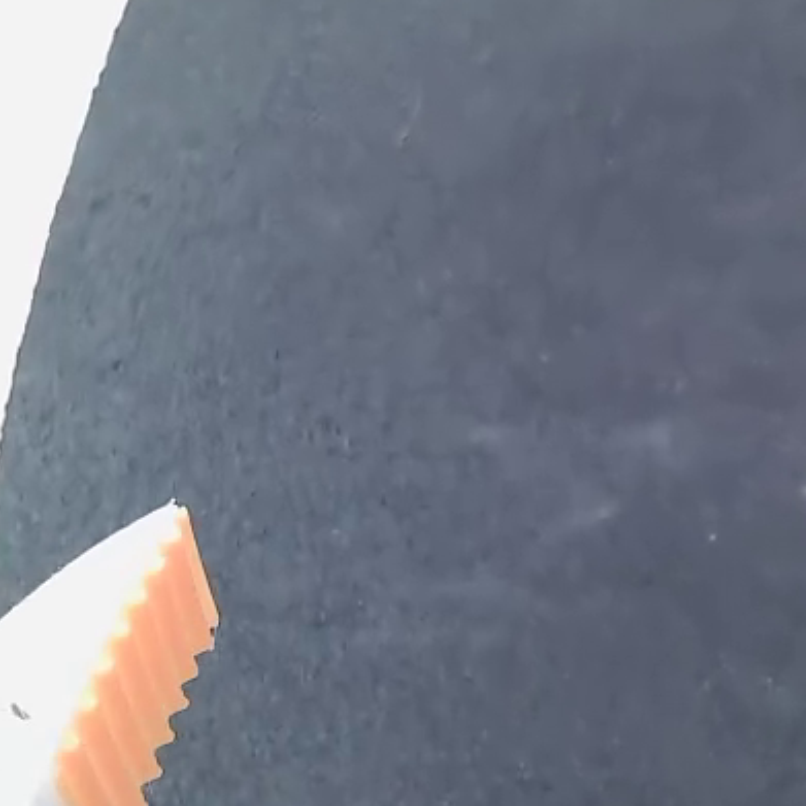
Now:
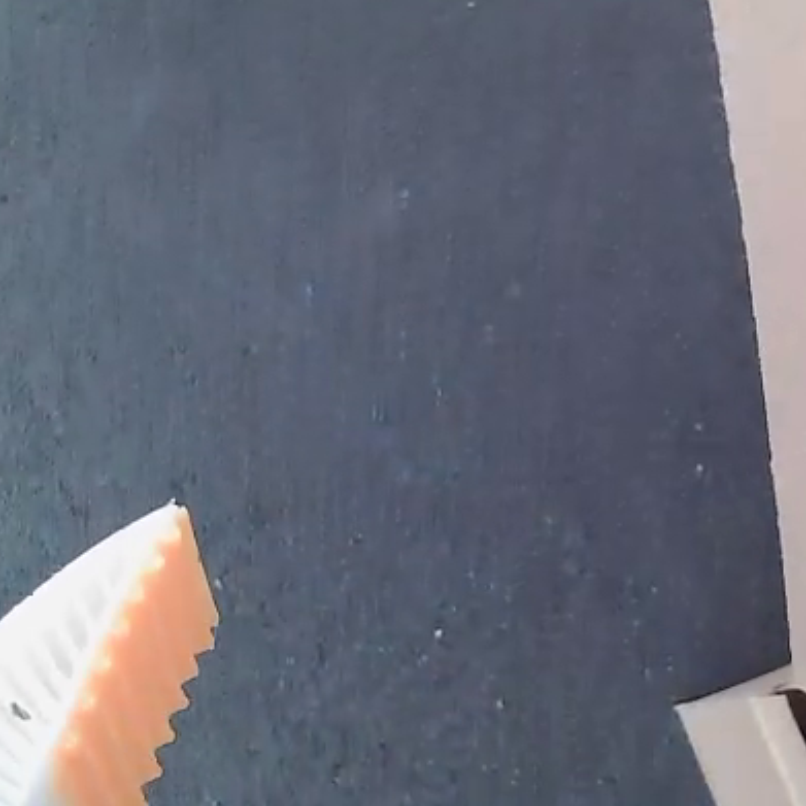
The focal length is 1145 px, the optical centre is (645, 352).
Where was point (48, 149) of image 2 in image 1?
[762, 177]
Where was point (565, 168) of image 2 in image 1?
out of view
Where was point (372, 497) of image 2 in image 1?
out of view
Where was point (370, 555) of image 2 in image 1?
out of view
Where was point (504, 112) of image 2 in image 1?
out of view
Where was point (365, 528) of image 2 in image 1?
out of view
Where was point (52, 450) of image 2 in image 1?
[754, 389]
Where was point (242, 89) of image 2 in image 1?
out of view
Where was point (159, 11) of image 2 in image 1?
out of view
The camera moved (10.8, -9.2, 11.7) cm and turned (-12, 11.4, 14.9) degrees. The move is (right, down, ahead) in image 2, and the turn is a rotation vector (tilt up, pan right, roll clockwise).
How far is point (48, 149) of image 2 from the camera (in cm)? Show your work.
Match in image 1: (762, 177)
Lens distortion: too large to triangulate
Estimated depth ~ 28.8 cm
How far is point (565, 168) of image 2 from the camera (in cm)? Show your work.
Match in image 1: out of view, so can't triangulate
Estimated depth ~ 30.5 cm
